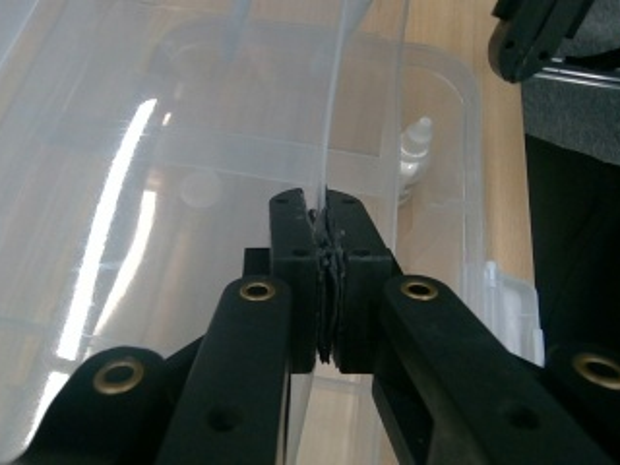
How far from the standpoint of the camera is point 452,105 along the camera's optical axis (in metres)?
0.253

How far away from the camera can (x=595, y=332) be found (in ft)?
1.045

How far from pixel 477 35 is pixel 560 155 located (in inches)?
5.75

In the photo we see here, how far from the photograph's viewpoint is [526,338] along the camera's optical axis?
223 millimetres

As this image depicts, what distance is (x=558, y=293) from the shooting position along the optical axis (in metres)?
0.359

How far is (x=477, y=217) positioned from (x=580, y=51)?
1363 millimetres

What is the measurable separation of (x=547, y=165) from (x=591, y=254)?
0.352 feet

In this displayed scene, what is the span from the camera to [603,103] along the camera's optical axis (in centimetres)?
118.2

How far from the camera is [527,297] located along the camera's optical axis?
229mm

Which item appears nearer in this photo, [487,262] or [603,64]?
[487,262]

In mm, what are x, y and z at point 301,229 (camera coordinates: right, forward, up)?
(-2, 99, 1)

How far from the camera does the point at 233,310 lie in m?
0.072

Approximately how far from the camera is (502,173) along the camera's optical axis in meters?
0.343

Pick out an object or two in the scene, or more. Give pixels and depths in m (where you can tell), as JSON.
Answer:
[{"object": "small white bottle", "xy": [419, 146], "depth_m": 0.261}, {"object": "thin clear plastic wall", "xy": [328, 95]}]

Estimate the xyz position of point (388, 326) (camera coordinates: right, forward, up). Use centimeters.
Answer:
(1.4, 7.6, -1.7)

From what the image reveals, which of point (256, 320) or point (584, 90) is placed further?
point (584, 90)

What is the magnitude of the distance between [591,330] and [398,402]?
31.5 centimetres

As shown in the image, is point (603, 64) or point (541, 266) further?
point (603, 64)
